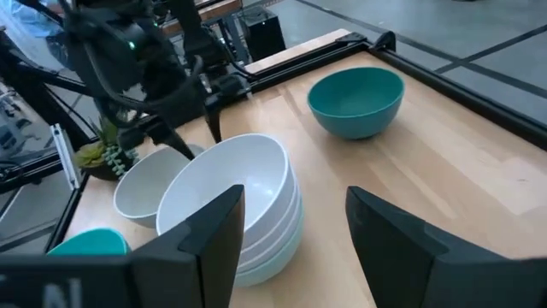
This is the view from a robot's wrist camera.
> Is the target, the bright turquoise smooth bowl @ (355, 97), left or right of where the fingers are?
right
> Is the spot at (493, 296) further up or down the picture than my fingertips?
down
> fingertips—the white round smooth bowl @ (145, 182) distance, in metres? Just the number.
0.407
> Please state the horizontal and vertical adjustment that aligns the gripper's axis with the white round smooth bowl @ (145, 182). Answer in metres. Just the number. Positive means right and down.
-0.220, 0.147
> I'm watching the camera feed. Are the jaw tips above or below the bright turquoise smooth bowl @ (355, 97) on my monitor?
below
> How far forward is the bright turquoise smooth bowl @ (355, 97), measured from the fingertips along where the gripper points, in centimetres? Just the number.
41.9
